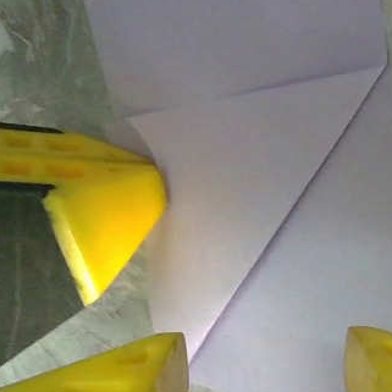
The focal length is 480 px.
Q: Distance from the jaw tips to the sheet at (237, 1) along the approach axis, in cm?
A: Around 5.2cm forward.
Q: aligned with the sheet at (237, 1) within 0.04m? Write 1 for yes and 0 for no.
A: 0
